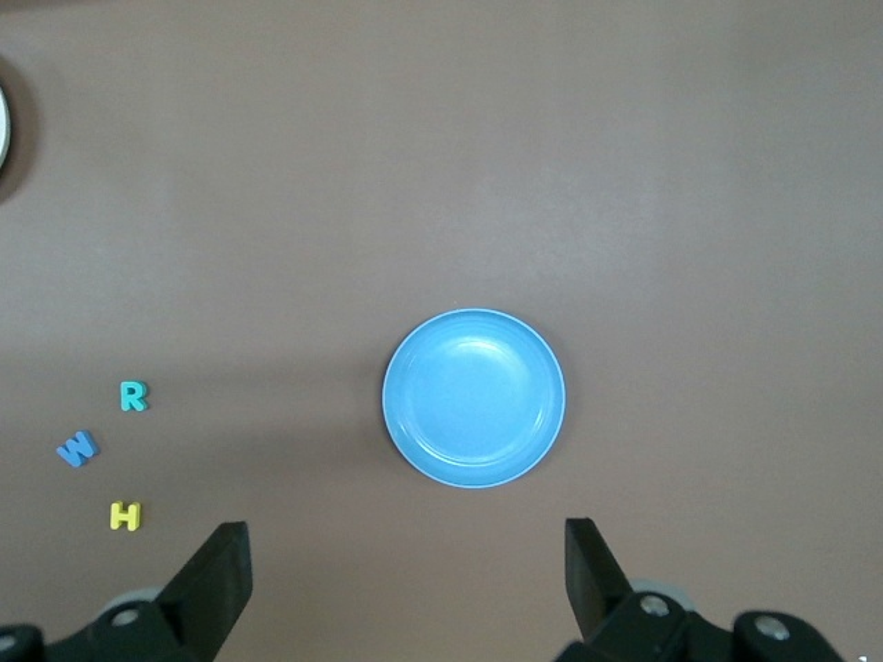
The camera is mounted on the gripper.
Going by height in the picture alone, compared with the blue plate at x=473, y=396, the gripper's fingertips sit lower.
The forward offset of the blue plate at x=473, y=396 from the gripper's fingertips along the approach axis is 16.9 in.
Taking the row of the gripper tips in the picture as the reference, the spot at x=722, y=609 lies below it.
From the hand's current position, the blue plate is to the right.
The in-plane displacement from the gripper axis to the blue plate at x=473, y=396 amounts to 1.9 in to the right and 2.4 in down.
